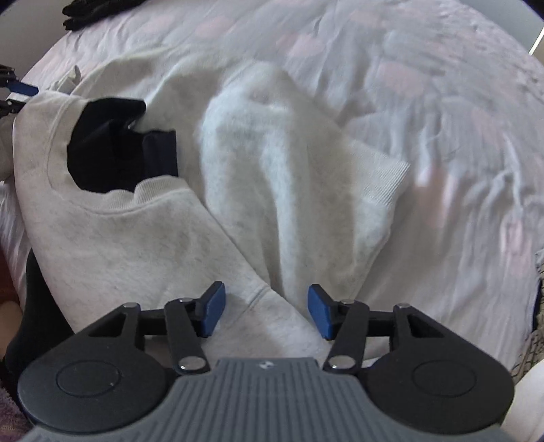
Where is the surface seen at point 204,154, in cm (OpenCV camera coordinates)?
(-6.2, -7.3, 23.7)

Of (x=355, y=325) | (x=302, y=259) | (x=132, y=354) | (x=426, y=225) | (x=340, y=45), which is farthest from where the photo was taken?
(x=340, y=45)

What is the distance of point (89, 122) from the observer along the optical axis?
21.4cm

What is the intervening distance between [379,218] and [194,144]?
0.632 ft

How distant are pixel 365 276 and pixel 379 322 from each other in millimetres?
106

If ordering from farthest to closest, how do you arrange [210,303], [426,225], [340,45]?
[340,45] > [426,225] > [210,303]

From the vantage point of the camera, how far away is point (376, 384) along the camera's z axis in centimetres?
4.6

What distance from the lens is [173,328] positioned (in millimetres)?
72

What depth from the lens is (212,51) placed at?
291 mm

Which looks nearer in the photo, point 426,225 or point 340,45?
point 426,225

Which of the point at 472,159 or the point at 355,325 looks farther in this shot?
the point at 472,159

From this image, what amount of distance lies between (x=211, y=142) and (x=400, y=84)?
0.25m

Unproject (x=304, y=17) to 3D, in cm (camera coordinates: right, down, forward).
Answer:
(6.0, -34.2, 30.3)

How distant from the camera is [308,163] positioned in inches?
8.45

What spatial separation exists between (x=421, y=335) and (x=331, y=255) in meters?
0.12

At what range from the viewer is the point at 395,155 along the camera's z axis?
226 millimetres

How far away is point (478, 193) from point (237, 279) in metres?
0.27

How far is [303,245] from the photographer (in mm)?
188

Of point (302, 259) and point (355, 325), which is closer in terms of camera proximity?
point (355, 325)

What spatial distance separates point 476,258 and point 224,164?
0.27 metres

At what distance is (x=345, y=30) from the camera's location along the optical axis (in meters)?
0.29

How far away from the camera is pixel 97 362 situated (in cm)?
4.8

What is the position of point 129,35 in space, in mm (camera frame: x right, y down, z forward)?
(-292, -407, 357)
